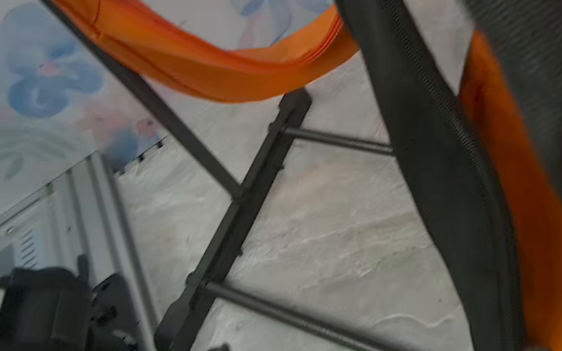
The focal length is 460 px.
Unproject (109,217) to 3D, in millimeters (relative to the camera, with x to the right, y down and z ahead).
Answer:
(-207, 43, 655)

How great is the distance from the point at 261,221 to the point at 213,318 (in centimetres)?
10.3

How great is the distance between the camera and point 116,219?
0.647 m

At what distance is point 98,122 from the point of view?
28.02 inches

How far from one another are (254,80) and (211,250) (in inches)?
11.30

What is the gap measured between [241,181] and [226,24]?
0.772 feet

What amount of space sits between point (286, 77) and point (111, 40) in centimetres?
9.5

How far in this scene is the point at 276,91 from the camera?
0.294 m

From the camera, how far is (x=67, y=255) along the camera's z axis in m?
0.646

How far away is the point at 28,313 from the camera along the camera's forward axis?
1.363 feet

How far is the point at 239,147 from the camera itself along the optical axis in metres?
0.630

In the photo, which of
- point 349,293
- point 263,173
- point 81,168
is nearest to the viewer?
point 349,293

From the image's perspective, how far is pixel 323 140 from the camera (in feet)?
1.857

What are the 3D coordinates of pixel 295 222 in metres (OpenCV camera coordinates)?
(0.020, 0.047, 0.528)

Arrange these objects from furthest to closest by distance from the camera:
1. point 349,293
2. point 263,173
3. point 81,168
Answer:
point 81,168
point 263,173
point 349,293

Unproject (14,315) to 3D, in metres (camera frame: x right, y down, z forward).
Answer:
(-0.192, 0.094, 0.413)

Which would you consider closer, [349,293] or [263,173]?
[349,293]

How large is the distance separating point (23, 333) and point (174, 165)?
0.285 m

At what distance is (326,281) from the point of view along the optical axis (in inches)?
18.72

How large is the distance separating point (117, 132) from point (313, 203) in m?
0.349

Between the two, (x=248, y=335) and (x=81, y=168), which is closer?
(x=248, y=335)

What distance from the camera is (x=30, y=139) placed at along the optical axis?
689 mm
